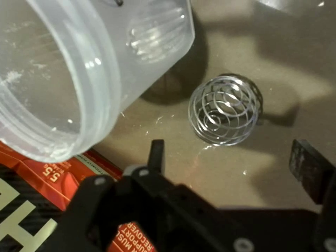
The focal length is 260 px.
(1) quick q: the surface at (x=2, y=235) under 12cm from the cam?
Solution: no
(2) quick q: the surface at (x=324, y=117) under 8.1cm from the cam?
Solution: no
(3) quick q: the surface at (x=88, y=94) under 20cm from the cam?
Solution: yes
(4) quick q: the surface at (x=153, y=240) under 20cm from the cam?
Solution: yes
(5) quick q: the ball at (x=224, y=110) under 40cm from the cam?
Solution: yes
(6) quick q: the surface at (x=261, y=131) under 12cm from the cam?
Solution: no
